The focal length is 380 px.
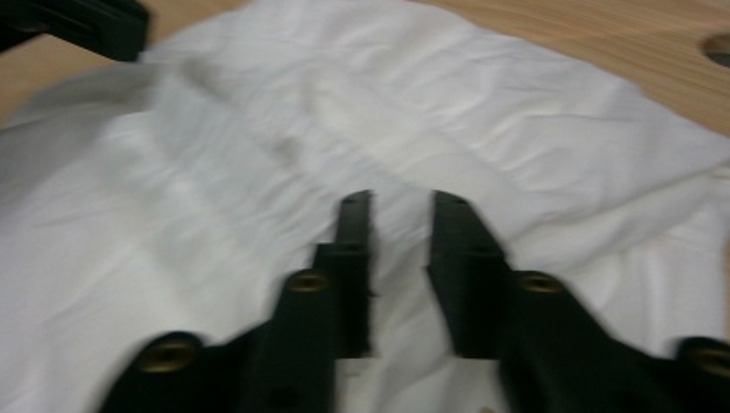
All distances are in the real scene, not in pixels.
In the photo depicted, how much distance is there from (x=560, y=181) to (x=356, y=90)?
0.160 m

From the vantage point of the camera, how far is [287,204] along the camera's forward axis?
0.232m

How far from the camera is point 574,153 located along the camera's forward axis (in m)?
0.235

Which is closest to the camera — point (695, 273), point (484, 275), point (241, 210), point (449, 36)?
point (484, 275)

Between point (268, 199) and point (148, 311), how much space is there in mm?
89

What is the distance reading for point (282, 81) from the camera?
1.021ft

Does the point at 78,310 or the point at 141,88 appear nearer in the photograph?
the point at 78,310

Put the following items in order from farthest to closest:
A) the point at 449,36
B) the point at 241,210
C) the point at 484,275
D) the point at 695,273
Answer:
1. the point at 449,36
2. the point at 241,210
3. the point at 695,273
4. the point at 484,275

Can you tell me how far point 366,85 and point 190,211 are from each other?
159mm

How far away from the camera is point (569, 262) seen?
0.189 metres

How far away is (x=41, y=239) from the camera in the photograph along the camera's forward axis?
23.8 cm

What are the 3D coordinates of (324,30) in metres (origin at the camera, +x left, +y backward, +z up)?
(0.037, -0.352, 0.162)

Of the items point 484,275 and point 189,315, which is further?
point 189,315

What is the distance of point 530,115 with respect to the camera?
0.852ft

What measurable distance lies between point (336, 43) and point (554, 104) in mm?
187

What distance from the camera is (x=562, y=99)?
267 mm

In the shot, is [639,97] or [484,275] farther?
[639,97]

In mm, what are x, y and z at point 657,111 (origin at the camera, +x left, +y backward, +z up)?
(-193, -251, 63)

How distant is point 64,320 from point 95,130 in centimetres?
16.3

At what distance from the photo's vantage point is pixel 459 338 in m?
0.081

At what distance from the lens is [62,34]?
18.2 centimetres

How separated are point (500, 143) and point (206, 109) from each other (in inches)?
8.47

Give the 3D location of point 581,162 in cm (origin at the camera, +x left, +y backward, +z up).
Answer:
(-13.0, -22.9, 2.6)
